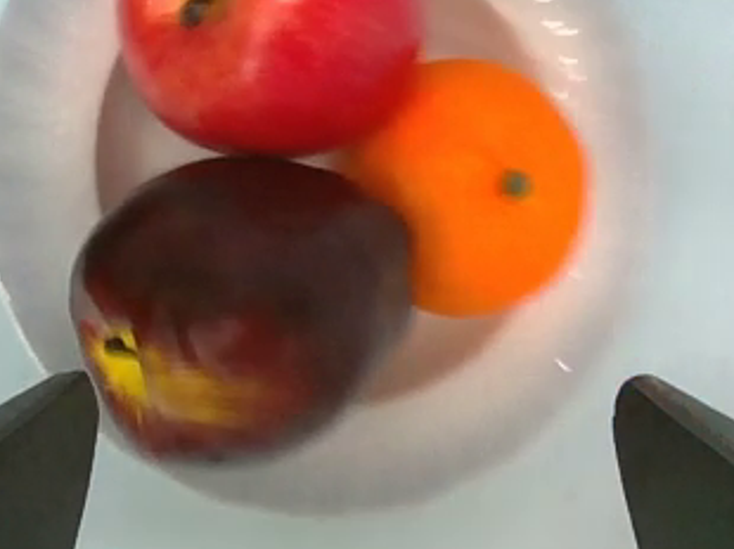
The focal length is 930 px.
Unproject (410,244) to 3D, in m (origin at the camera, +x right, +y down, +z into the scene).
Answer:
(0.012, -0.008, 0.253)

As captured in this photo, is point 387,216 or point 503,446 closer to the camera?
point 387,216

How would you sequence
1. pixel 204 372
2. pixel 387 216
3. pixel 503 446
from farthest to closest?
pixel 503 446, pixel 387 216, pixel 204 372

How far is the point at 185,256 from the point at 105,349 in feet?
0.087

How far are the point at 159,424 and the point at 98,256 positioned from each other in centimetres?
3.9

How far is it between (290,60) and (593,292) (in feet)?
0.500

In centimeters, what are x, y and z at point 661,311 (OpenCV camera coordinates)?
(11.1, 1.4, 35.5)

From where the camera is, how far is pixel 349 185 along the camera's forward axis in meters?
0.243

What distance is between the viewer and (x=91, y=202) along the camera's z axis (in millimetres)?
287

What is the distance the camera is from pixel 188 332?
194 millimetres

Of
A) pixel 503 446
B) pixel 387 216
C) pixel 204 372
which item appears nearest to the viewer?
pixel 204 372

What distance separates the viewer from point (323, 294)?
209mm

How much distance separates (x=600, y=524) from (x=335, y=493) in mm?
111

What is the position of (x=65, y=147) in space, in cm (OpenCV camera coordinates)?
(-9.2, -3.9, 28.5)

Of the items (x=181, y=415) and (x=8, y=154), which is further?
(x=8, y=154)

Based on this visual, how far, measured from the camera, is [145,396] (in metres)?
0.199

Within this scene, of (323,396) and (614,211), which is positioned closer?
(323,396)

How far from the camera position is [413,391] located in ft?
1.002

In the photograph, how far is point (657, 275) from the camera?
1.165 ft

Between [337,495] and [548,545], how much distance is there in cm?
9.1

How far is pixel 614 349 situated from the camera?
0.348 meters

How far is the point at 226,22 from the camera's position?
0.712 feet

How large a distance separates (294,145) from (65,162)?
0.087 metres
